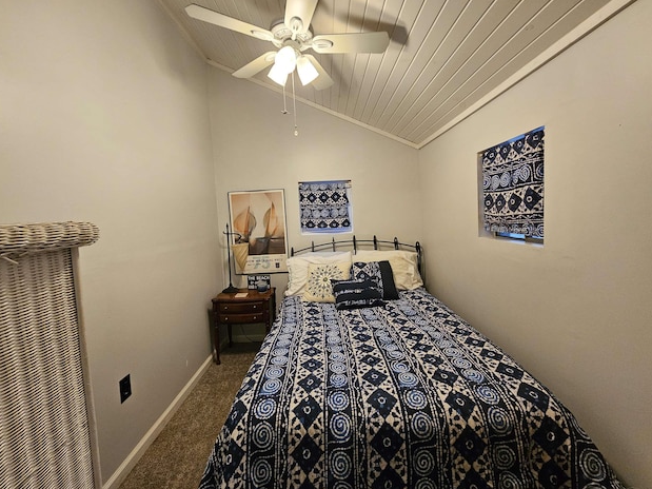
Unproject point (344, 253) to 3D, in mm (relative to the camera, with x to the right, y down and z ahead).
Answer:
(201, 94, 3183)

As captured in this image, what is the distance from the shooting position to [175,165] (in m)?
2.39

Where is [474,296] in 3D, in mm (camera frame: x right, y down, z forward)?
(1188, 416, 2389)

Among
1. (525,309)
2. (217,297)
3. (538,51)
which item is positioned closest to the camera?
(538,51)

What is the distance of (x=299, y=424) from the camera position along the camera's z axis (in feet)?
4.05

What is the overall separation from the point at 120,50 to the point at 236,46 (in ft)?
3.71

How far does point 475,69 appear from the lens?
69.4 inches

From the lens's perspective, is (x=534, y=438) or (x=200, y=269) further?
(x=200, y=269)

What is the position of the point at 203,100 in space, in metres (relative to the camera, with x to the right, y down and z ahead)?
(-1.27, -1.50, 3.04)

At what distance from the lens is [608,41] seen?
3.83 feet

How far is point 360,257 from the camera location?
3102mm

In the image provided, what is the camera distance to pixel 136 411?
5.91ft

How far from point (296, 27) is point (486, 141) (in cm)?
145

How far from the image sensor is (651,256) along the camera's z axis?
109cm

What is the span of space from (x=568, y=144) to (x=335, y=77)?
5.76 ft

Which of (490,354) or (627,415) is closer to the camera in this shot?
(627,415)

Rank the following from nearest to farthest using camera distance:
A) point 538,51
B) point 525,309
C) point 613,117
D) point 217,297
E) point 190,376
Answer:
point 613,117, point 538,51, point 525,309, point 190,376, point 217,297

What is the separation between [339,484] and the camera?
1.20 metres

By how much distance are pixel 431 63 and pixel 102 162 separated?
2.00m

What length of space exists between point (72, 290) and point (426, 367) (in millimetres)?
1550

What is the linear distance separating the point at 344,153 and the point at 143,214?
2142 mm

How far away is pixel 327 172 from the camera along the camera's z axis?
333cm

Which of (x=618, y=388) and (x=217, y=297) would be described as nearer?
(x=618, y=388)
